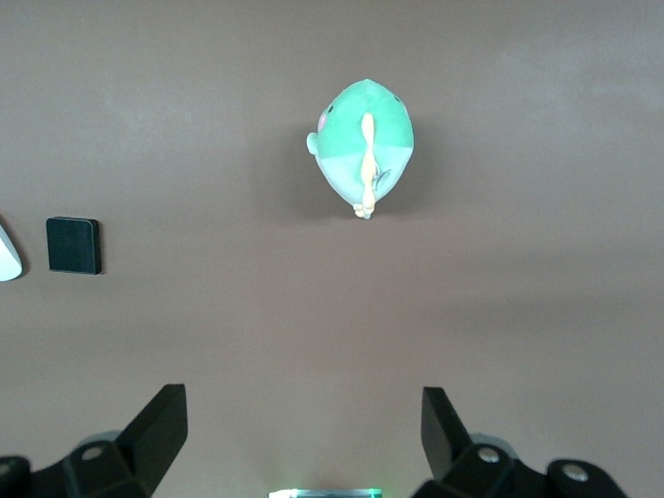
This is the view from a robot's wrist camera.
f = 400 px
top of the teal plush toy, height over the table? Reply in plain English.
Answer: It reaches 18.1 cm.
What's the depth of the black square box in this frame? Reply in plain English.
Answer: It's 60.2 cm away.
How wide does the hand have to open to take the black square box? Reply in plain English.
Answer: Probably around 7.8 cm.
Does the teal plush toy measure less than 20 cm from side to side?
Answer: yes
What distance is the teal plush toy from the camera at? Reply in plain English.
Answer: 39.7 cm, roughly.
